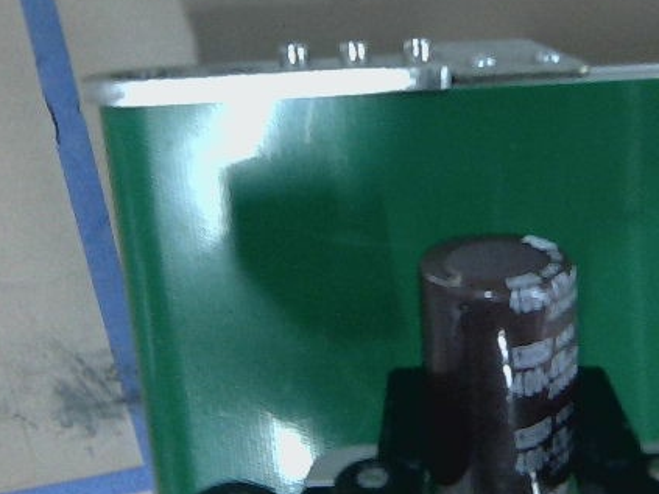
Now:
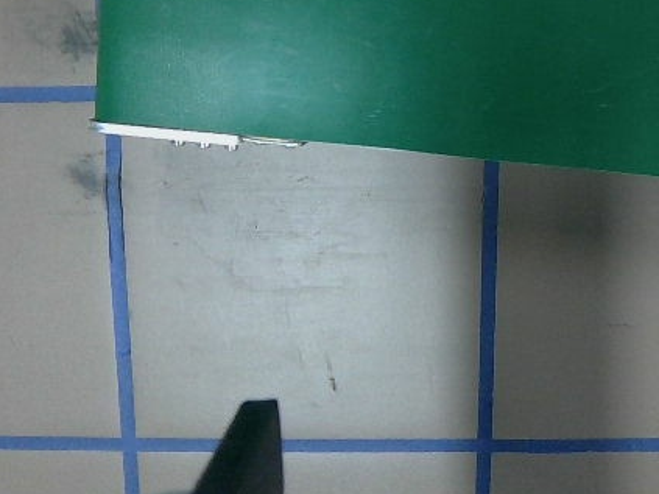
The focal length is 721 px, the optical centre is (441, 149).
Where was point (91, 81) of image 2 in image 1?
[126, 462]
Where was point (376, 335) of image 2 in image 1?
out of view
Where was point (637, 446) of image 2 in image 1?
out of view
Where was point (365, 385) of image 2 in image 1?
out of view
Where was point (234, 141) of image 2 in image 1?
out of view
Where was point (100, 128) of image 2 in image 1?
out of view
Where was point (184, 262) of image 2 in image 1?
out of view
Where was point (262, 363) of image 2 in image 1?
out of view
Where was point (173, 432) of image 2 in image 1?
out of view
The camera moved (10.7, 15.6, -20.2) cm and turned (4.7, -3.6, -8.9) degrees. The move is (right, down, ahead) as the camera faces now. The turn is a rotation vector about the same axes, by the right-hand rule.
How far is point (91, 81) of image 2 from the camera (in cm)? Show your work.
Same point in image 1: (126, 462)
Lens distortion: small
Without the rotation = (126, 462) rotated by (-4.7, 3.6, 8.9) degrees = (119, 474)
Parallax in y = 474 - 81 = 393 px
Pixels from centre = 474 - 149 = 325 px
Depth = (focal length * move down - pixels from centre * move ahead) / parallax = (721 * 15.6 - 325 * (-20.2)) / 393 = (11247.6 - (-6565)) / 393 = 17812.6 / 393 = 45.3 cm
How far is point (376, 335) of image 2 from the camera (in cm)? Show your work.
Same point in image 1: out of view, so can't triangulate
Depth by eye ~ 47.9 cm
